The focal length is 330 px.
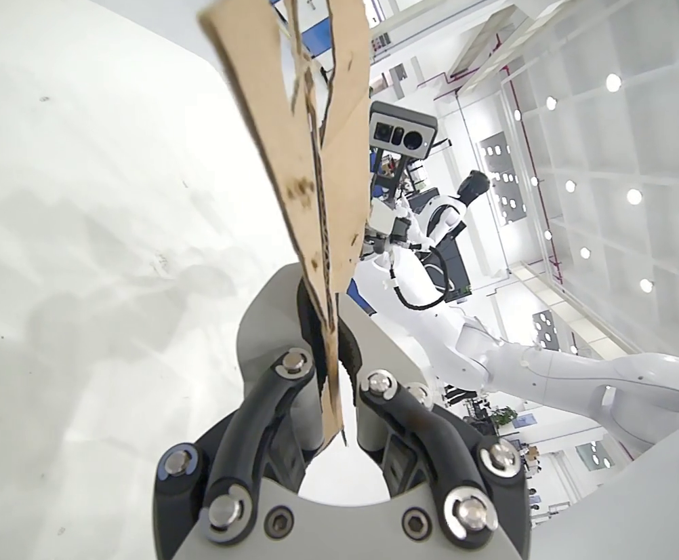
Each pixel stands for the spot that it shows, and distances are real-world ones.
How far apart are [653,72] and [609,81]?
2.634 feet

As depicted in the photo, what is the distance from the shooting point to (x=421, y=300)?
0.391 m

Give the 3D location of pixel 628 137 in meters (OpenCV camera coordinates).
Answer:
(4.493, -2.238, 4.782)

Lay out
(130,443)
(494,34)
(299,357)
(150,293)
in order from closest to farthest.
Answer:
(299,357)
(130,443)
(150,293)
(494,34)

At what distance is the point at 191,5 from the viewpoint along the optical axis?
2332 mm

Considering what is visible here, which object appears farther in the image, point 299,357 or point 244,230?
point 244,230

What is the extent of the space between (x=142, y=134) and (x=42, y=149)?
135 millimetres

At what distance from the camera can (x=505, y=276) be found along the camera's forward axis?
7388 mm

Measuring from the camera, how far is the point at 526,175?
7391mm

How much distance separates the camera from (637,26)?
3.984m

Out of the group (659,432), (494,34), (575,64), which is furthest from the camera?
(494,34)

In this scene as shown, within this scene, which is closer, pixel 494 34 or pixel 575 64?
pixel 575 64

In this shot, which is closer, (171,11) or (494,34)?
(171,11)

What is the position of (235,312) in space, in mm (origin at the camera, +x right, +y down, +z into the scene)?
(-133, 42, 414)

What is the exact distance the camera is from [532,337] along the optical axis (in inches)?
280.86

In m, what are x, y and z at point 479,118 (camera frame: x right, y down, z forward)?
(3.209, -3.711, 7.428)

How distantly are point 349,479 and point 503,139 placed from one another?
857.1 cm

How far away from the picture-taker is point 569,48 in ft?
17.601

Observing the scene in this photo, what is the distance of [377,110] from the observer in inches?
12.02

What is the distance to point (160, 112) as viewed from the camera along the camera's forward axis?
0.424 m

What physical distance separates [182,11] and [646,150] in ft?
20.064

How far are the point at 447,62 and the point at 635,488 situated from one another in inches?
352.66

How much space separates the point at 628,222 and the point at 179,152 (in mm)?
7181
